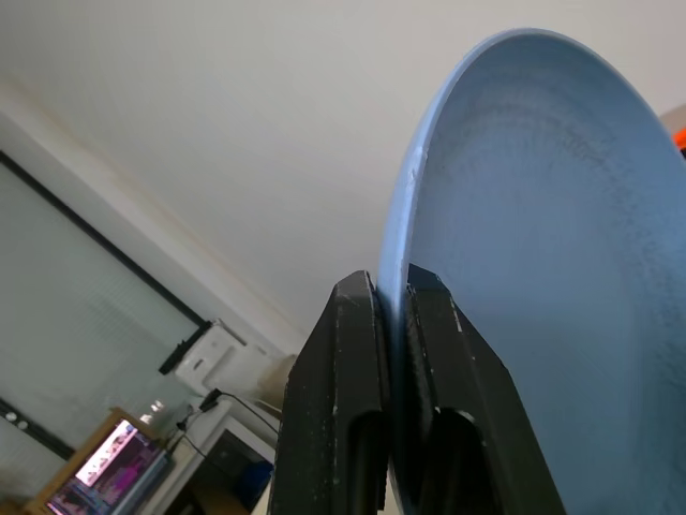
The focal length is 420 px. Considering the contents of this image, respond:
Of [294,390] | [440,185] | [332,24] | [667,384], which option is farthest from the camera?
[332,24]

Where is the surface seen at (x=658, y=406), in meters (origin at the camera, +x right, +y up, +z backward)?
(0.125, -0.058, -0.163)

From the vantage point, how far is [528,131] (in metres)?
0.15

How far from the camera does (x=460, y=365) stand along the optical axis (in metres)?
0.06

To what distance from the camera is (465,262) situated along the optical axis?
127 mm

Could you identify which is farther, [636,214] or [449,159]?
[636,214]

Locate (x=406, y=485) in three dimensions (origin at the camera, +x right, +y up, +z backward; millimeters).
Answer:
(11, -37, -68)

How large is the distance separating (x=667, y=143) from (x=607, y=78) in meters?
0.05

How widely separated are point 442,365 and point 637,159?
0.566 ft

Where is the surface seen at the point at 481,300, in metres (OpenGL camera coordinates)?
(0.043, -0.013, -0.127)

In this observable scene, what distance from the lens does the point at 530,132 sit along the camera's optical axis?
152 millimetres

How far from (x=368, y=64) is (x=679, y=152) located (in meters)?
0.71

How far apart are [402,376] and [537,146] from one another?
0.12 m

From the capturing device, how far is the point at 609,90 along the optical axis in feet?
0.53

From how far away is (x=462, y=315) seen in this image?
73mm

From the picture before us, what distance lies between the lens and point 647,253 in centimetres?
18.2

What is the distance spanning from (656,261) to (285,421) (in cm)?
19.1

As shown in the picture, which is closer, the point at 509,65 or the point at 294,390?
the point at 294,390

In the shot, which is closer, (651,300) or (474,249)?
(474,249)

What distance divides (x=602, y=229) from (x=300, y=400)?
0.16m

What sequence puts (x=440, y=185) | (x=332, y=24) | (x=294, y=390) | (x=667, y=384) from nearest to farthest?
(x=294, y=390) < (x=440, y=185) < (x=667, y=384) < (x=332, y=24)

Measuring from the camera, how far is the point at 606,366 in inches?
6.30

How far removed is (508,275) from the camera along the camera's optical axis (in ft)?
0.45
